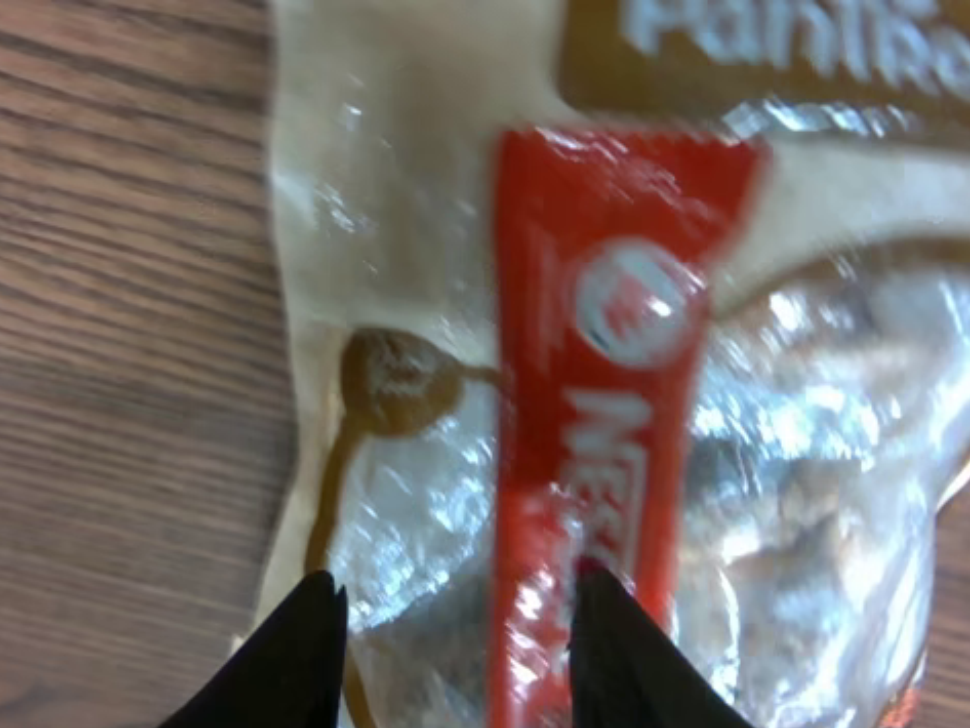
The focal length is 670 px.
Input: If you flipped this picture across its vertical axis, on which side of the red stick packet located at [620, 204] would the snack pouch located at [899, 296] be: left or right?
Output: left
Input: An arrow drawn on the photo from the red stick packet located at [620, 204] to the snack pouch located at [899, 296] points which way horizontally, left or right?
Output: right
